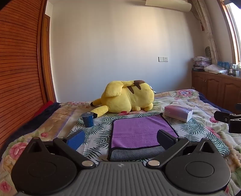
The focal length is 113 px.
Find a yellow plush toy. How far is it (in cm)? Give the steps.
Location: (126, 98)
Edges: (120, 80), (124, 112)
Size in pixels = sqrt((124 - 120)^2 + (112 - 80)^2) = 32 px
Real size: about 22.7 cm
Depth = focal length * real size / size in pixels = 113 * 22.7 / 32 = 80.2 cm
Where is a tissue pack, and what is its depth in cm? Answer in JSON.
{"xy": [178, 112], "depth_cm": 55.2}
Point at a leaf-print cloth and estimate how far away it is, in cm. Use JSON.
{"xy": [98, 131], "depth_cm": 53.5}
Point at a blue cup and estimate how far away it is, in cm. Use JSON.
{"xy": [88, 119], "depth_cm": 56.1}
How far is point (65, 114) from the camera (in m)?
0.743
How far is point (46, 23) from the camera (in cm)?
124.9
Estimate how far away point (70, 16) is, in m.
1.368
